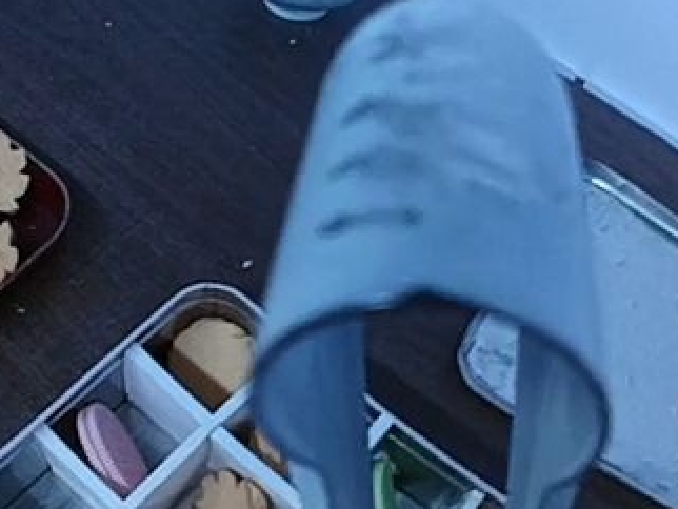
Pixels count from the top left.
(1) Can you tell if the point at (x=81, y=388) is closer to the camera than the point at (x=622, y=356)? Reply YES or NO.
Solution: YES
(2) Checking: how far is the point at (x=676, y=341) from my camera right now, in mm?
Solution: 373mm
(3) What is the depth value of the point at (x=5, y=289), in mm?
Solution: 315mm
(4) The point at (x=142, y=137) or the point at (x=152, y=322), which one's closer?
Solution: the point at (x=152, y=322)
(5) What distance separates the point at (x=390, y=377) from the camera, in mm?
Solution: 333mm
